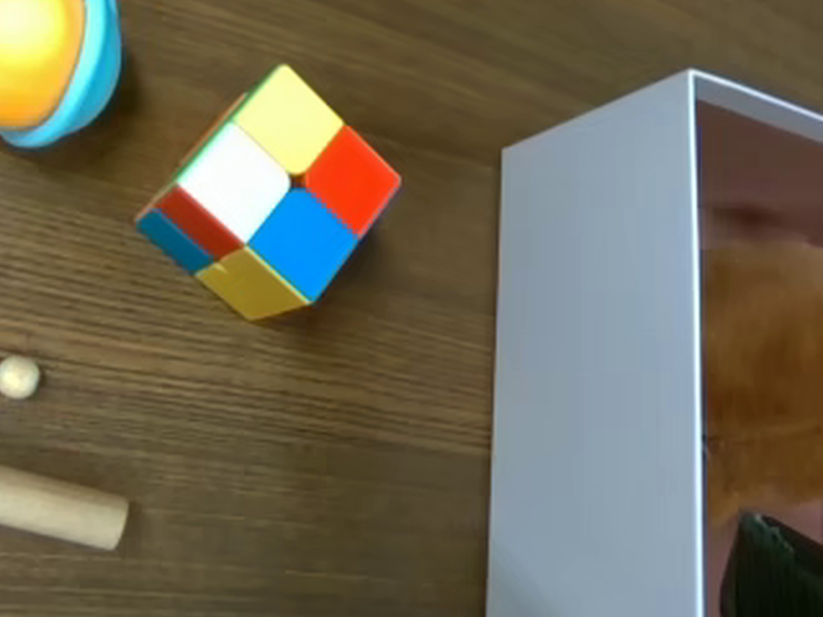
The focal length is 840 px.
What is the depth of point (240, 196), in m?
0.225
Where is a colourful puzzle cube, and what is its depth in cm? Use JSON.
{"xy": [271, 204], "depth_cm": 22.9}
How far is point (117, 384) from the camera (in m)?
0.253
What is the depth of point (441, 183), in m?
0.318
